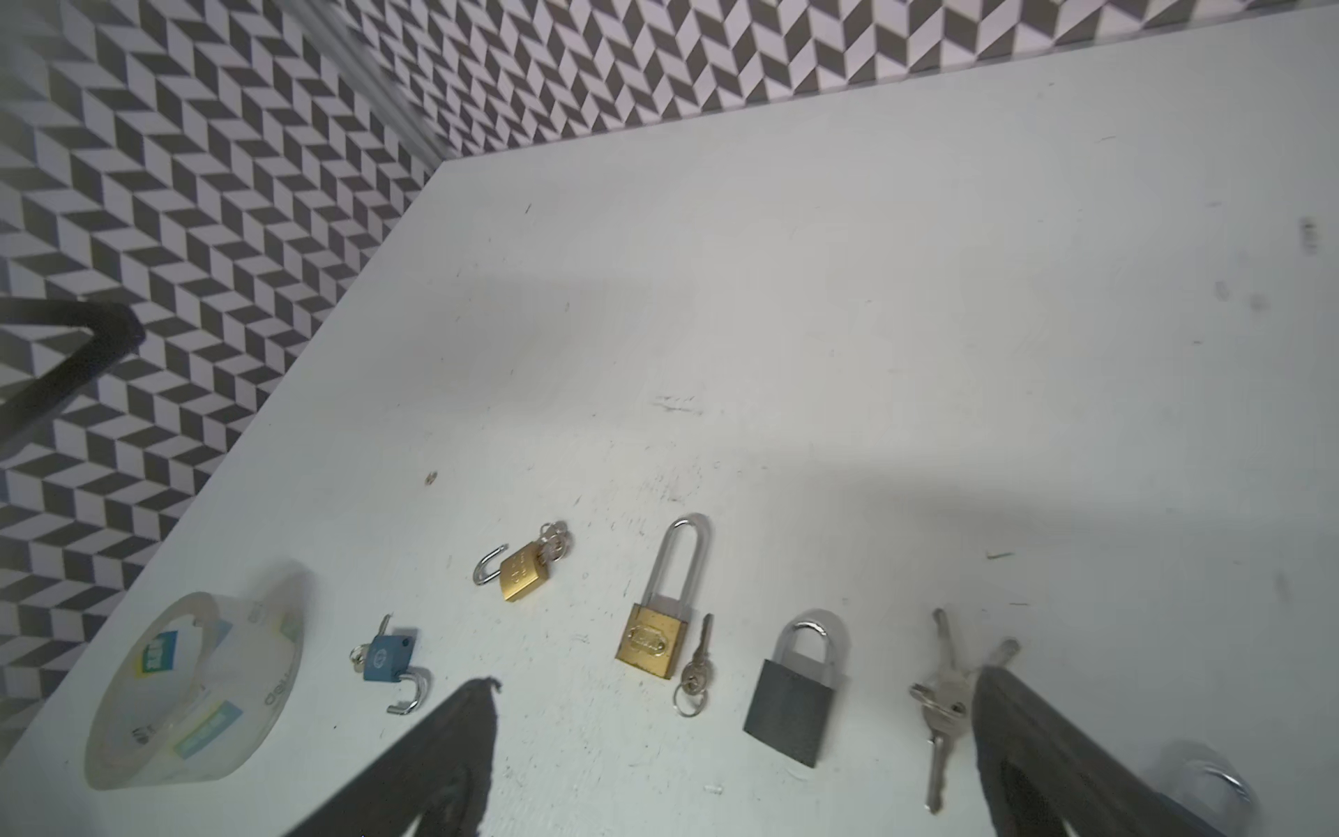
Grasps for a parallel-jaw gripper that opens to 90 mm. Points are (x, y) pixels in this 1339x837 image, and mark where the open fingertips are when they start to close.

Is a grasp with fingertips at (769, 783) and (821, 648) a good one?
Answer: Yes

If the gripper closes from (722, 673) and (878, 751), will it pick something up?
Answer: Yes

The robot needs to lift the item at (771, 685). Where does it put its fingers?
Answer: [[736, 683], [856, 744]]

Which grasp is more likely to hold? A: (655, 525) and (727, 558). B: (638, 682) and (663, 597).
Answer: B

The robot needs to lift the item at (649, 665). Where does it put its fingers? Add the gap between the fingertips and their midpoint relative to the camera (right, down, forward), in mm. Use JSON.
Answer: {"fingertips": [[615, 623], [700, 656]], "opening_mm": 51, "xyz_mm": [-32, 92, 233]}

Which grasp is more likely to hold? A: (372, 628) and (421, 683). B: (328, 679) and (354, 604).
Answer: A

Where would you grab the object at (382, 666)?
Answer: [[379, 714], [407, 607]]

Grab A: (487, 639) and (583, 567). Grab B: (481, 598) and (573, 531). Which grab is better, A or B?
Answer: B

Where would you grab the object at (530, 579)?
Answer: [[519, 536], [527, 615]]

